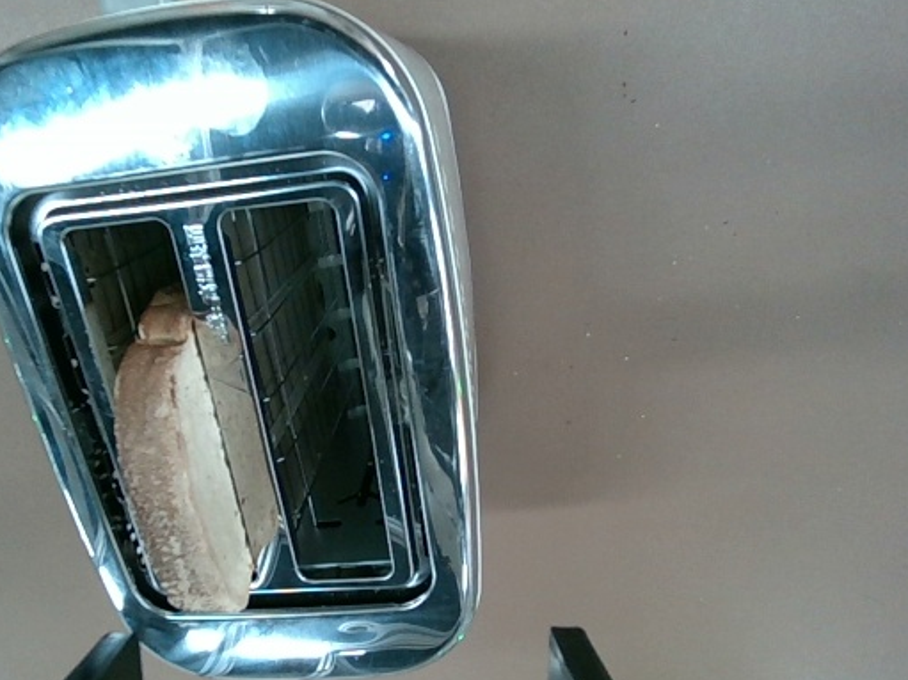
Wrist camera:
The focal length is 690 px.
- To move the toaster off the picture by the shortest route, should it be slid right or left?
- Left
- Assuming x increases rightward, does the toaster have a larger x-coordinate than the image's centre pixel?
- No
